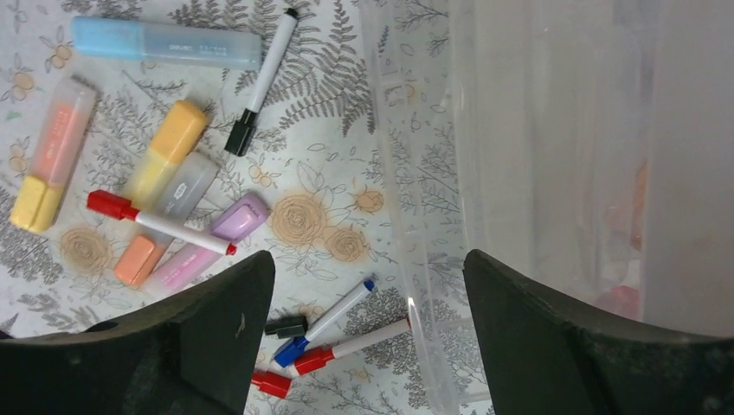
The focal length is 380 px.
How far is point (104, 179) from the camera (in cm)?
27.7
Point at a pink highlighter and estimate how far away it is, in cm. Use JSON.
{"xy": [246, 215], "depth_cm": 26.6}
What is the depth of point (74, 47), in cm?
25.3
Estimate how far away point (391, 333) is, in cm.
30.3
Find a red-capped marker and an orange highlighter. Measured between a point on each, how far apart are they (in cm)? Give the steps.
Red-capped marker: at (106, 202), depth ~ 25.4 cm
Orange highlighter: at (74, 97), depth ~ 25.0 cm
Difference across the image ~ 7.4 cm
Depth difference = 25.4 - 25.0 = 0.4 cm
Distance = sqrt(difference across the image**2 + depth difference**2) = sqrt(7.4**2 + 0.4**2) = 7.4 cm
